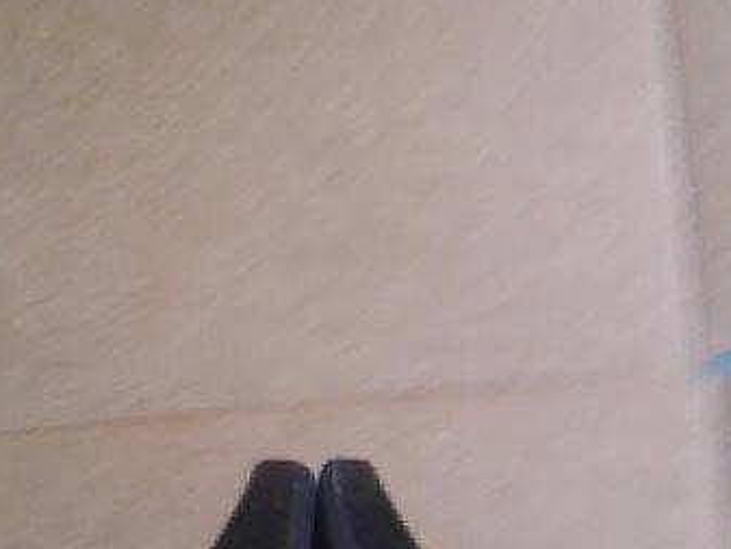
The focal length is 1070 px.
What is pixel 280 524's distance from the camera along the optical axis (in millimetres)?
101

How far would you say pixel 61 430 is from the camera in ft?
1.059

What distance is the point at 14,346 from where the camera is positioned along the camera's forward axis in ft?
1.087

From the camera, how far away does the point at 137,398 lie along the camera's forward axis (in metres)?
0.328
